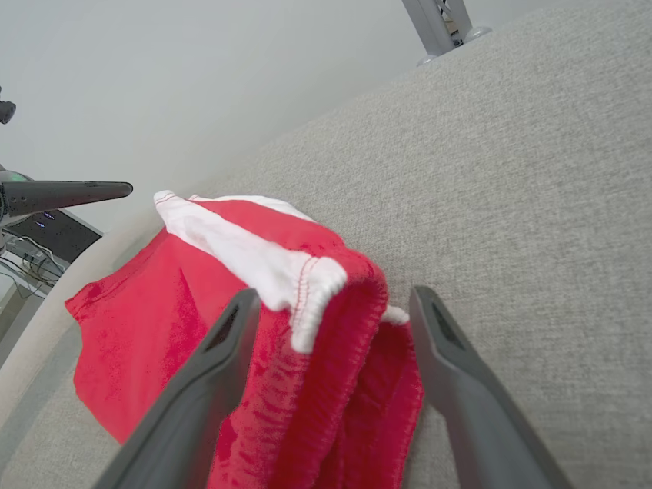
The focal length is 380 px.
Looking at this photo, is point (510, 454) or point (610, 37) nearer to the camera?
point (510, 454)

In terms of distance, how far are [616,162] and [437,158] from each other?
0.266 ft

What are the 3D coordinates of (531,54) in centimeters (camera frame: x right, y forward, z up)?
(11.5, 21.4, 10.7)

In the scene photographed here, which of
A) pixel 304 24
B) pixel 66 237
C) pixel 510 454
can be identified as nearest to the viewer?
pixel 510 454

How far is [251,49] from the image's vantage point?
0.595m

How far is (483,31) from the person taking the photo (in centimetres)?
50.2

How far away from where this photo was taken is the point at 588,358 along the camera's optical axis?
0.342 feet

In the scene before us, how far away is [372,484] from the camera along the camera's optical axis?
0.363ft

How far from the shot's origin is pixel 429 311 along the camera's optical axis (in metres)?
0.095

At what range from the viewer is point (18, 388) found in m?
0.393

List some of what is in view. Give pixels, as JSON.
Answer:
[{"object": "garment", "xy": [145, 327]}]

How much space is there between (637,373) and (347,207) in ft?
0.506

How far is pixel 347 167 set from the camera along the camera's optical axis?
0.817 ft

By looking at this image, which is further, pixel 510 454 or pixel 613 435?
pixel 613 435

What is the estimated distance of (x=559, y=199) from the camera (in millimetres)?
142

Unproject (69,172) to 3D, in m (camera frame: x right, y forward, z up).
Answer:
(-0.591, 0.868, 0.165)

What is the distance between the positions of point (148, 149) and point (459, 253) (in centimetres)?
78.5

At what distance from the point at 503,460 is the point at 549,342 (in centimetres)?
6.6
